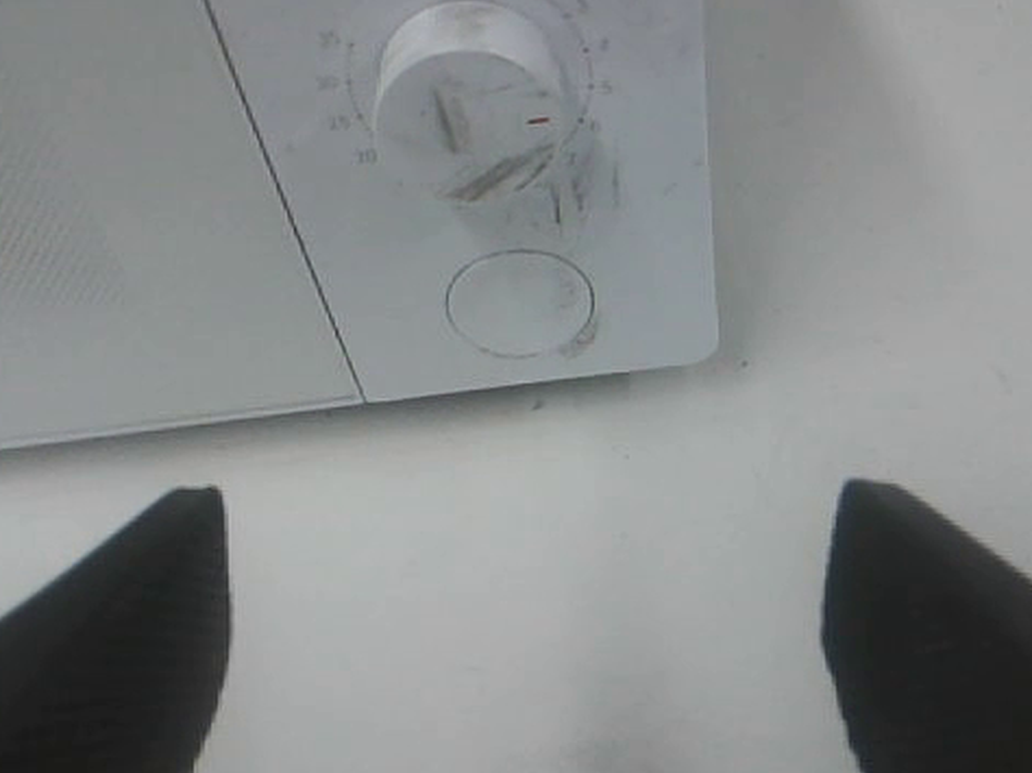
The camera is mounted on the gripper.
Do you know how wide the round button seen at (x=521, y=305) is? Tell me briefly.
Around 0.035 meters across.

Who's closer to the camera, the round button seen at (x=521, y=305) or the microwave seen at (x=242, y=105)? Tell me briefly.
The microwave.

